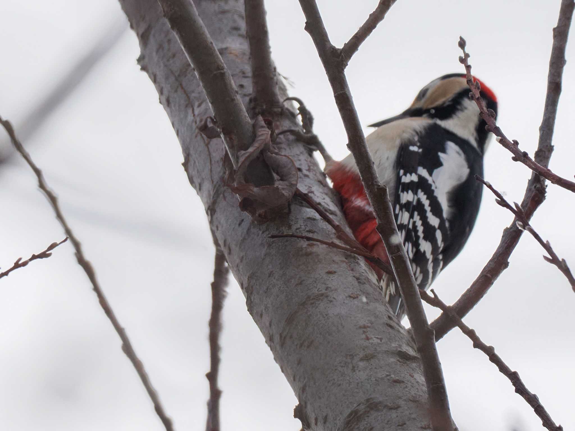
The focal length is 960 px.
Quick sanity check: the dried curled leaf seen at column 269, row 193 more than 100 cm out from the camera?

No

Quick sanity check: pixel column 326, row 260 more than 100 cm out from the camera?

No

Quick sanity check: the thin twig seen at column 342, row 248 more than 100 cm out from the camera?

No

Quick sanity check: pixel column 281, row 347 more than 27 cm out from the camera?

Yes

Quick sanity check: pixel column 280, row 192 more than 42 cm out from the camera?

Yes

Quick sanity check: pixel column 234, row 144 more than 100 cm out from the camera?

No

Compute the norm of the vector from pixel column 326, row 260 to the thin twig seen at column 342, row 248.

1.4 cm

Quick check: how far is pixel column 281, row 347 from the dried curled leaf seen at column 269, row 193?

10.0 cm

